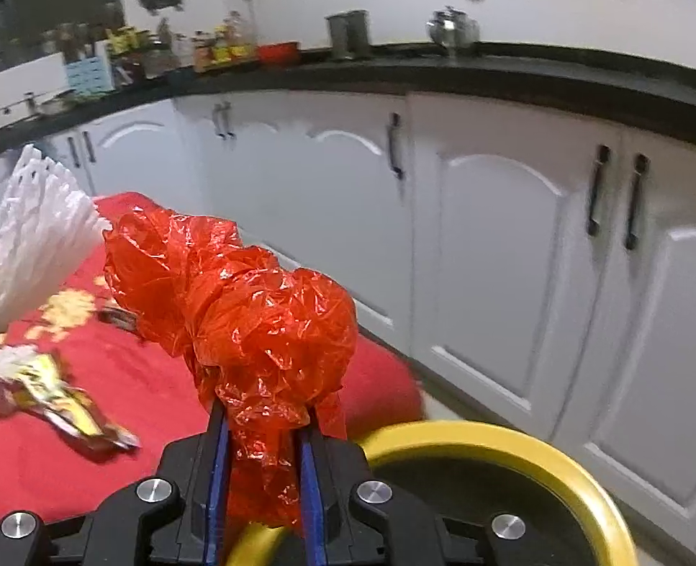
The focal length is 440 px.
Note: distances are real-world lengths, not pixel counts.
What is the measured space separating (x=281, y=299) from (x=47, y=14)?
2.397m

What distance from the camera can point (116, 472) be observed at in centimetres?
23.2

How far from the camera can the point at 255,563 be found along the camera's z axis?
23.7 centimetres

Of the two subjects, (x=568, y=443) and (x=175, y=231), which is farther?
(x=568, y=443)

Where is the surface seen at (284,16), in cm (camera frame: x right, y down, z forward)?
(-22.4, -116.7, 166.9)

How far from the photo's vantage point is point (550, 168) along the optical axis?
577 millimetres

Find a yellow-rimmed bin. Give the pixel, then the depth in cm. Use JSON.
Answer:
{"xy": [584, 487], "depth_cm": 26.3}

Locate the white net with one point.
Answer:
(15, 257)

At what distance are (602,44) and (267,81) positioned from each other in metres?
0.873

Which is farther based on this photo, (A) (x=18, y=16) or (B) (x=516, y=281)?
(A) (x=18, y=16)

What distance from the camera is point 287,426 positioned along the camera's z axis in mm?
97

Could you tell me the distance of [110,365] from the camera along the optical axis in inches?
12.71

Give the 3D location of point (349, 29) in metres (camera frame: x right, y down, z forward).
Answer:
(0.035, -0.749, 1.165)

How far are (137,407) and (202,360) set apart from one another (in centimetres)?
21.6

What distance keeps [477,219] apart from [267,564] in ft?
2.042

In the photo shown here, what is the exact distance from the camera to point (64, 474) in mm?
225

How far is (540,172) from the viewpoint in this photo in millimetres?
593

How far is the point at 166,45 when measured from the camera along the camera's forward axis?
185.4cm

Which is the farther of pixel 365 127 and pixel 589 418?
pixel 365 127

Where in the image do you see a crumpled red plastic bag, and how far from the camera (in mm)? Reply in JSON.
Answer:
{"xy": [252, 322], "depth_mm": 109}
